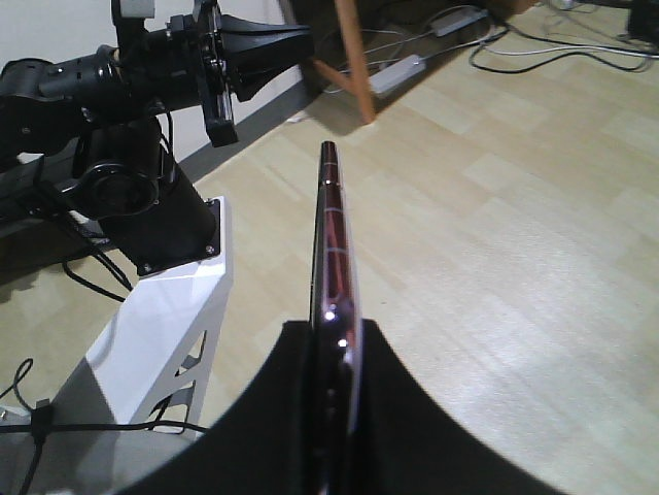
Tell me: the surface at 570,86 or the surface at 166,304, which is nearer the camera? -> The surface at 166,304
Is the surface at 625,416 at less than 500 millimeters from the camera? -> No
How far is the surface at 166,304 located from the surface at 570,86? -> 1579 millimeters
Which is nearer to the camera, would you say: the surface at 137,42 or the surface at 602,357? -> The surface at 137,42
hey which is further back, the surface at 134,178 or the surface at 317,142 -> The surface at 317,142
